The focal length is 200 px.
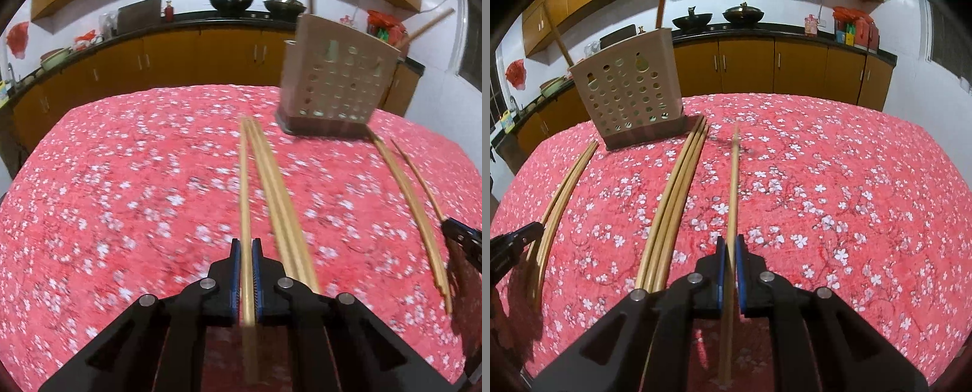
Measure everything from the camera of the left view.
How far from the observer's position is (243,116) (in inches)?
9.55

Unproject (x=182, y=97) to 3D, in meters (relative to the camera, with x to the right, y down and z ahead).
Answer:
(-0.096, -0.158, 0.278)

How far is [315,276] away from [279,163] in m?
0.112

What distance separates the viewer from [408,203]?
6.36 inches

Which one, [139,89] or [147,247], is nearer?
[147,247]

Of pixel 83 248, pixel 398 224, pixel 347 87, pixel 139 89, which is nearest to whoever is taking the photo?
pixel 83 248

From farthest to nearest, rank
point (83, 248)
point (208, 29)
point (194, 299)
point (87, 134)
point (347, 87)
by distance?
1. point (208, 29)
2. point (87, 134)
3. point (347, 87)
4. point (83, 248)
5. point (194, 299)

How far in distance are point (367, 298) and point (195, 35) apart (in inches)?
53.61

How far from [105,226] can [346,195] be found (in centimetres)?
21.3

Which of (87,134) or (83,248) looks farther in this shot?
(87,134)

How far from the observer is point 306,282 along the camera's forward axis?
0.365 feet

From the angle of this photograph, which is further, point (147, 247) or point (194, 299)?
point (147, 247)

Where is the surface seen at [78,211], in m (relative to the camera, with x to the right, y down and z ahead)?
(-0.152, 0.015, 0.138)

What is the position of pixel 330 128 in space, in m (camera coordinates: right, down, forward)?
(0.113, -0.085, 0.222)

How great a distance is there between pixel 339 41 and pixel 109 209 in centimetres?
26.5

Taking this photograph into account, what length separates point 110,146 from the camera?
0.199 m

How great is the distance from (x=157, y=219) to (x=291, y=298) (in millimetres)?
114

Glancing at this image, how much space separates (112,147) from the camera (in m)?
0.196

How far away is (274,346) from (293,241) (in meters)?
0.073

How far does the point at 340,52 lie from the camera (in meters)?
0.139

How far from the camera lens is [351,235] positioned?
0.454 ft

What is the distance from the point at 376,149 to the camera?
224 mm

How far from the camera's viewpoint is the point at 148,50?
903 millimetres
